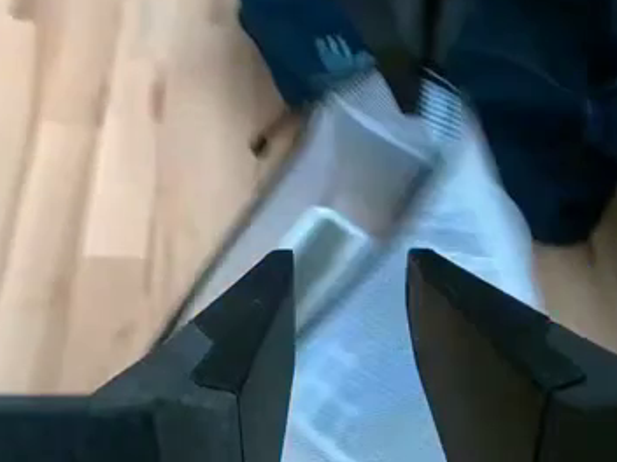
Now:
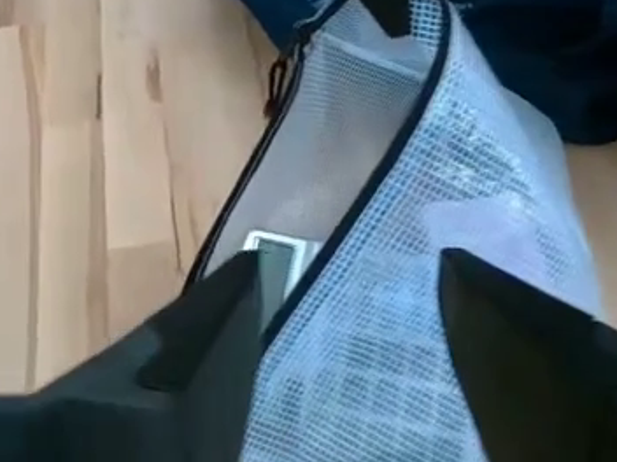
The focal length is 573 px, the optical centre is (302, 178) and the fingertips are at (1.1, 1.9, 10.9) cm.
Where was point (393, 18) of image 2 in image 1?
[404, 97]
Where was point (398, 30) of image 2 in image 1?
[407, 109]
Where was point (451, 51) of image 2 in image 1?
[453, 139]
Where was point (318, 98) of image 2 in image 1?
[324, 155]
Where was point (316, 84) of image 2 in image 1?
[325, 143]
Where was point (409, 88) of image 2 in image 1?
[406, 161]
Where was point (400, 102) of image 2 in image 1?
[396, 172]
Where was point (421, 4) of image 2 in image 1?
[434, 91]
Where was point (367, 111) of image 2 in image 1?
[363, 173]
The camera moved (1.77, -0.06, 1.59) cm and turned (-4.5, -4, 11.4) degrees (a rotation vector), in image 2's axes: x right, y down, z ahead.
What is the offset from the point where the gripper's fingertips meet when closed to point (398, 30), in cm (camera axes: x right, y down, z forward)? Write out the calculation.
Match in image 1: (407, 109)
Lens distortion: small
Without the rotation = (407, 109) rotated by (4.5, 4, -11.4) degrees = (430, 38)
Shift in x = 430 - 398 = 32 px
Pixels from centre = 430 - 302 = 128 px
Depth = (focal length × move right - pixels from centre × move ahead) / shift = (573 × 1.77 - 128 × 1.59) / 32 = (1014.21 - 203.52) / 32 = 810.69 / 32 = 25.3 cm
Right of the camera = (x - centre x) × depth / focal length = (398 - 302) × 25.3 / 573 = 4.2 cm
Down from the camera = (y - centre y) × depth / focal length = (30 - 178) × 25.3 / 573 = -6.5 cm
From the fingertips = (right, down, depth) - fingertips = (4.2, -6.5, 25.3) - (1.1, 1.9, 10.9) = (3.1, -8.4, 14.4) cm
Between the fingers? no
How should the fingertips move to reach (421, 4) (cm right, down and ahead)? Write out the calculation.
Match in image 1: (434, 91)
Lens distortion: small
Without the rotation = (434, 91) rotated by (4.5, 4, -11.4) degrees = (454, 13)
Shift in x = 454 - 421 = 33 px
Pixels from centre = 454 - 302 = 152 px
Depth = (focal length × move right - pixels from centre × move ahead) / shift = (573 × 1.77 - 152 × 1.59) / 33 = (1014.21 - 241.68) / 33 = 772.53 / 33 = 23.4 cm
Right of the camera = (x - centre x) × depth / focal length = (421 - 302) × 23.4 / 573 = 4.9 cm
Down from the camera = (y - centre y) × depth / focal length = (4 - 178) × 23.4 / 573 = -7.1 cm
From the fingertips = (right, down, depth) - fingertips = (4.9, -7.1, 23.4) - (1.1, 1.9, 10.9) = (3.8, -9.0, 12.5) cm
Between the fingers? no
